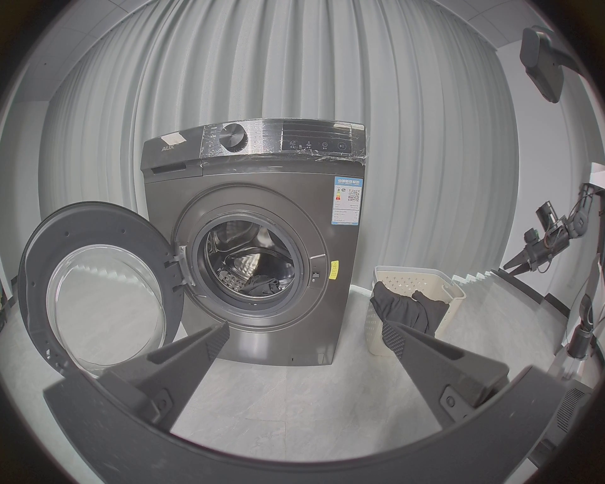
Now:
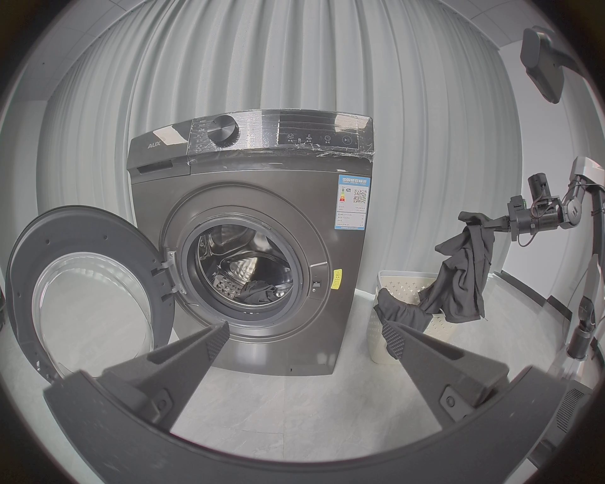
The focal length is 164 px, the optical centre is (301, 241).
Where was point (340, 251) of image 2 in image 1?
[336, 244]
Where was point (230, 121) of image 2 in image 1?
[240, 129]
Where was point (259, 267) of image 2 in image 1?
[261, 263]
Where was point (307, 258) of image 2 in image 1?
[307, 250]
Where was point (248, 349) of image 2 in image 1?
[251, 338]
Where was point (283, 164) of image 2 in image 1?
[286, 167]
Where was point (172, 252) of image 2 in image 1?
[183, 247]
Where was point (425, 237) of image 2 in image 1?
[421, 234]
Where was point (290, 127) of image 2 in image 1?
[292, 135]
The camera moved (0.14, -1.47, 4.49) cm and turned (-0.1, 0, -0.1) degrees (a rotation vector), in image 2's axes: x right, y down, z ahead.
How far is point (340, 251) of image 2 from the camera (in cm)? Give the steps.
In image 1: (336, 244)
Lens distortion: small
With the camera's turn undone = (336, 244) rotated by (0.1, 0, 0.1) degrees = (336, 244)
Disparity in y = 244 - 251 = -7 px, too small to triangulate
Estimated depth ≈ 35.7 cm
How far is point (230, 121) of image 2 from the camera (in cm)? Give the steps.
In image 1: (240, 129)
Lens distortion: too large to triangulate
Estimated depth ≈ 25.3 cm
